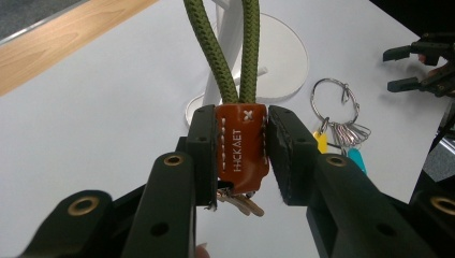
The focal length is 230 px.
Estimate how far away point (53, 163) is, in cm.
26.4
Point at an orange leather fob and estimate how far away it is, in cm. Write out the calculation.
Location: (241, 159)
Edge pixels: (240, 105), (244, 193)
Span in the image = √((244 - 240)² + (193 - 105)²) = 88 px
True span ≈ 3.8 cm
Depth = focal length · true span / span in the image = 230 · 3.8 / 88 = 9.9 cm
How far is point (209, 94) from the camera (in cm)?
25.2
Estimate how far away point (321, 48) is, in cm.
42.0
